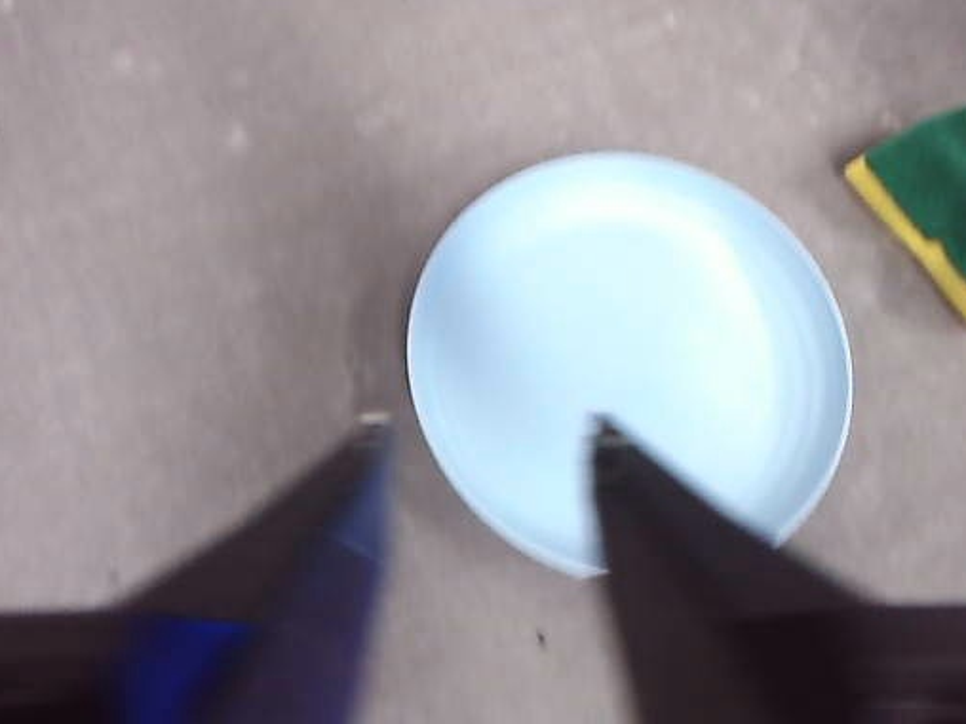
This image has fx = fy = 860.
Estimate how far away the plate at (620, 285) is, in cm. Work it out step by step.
Physical size ≈ 20.7 cm
Edges: (414, 393), (841, 321)
Apparent size = sqrt((841 - 414)^2 + (393 - 321)^2) = 433 px
Depth = focal length * physical size / apparent size = 860 * 20.7 / 433 = 41.1 cm
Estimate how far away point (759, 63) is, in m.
0.50
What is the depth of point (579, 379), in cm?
40.9
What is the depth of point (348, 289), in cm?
43.0
